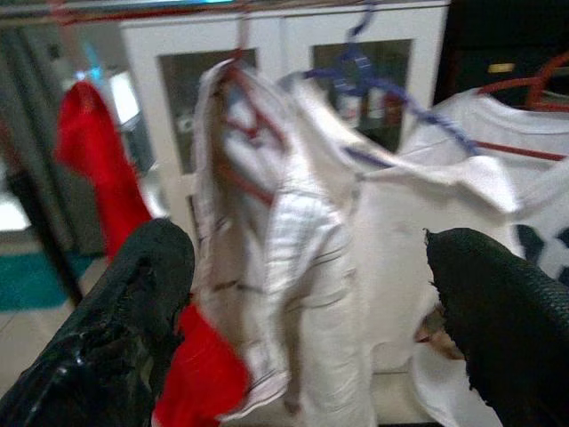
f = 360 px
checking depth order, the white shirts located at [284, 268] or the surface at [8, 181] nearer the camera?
the white shirts located at [284, 268]
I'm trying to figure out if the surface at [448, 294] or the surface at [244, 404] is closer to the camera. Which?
the surface at [448, 294]
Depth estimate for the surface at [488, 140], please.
approximately 0.404 m
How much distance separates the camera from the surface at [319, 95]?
approximately 0.382 m
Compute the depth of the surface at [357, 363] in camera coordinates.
approximately 0.364 m
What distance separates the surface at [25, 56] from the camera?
approximately 1.001 m
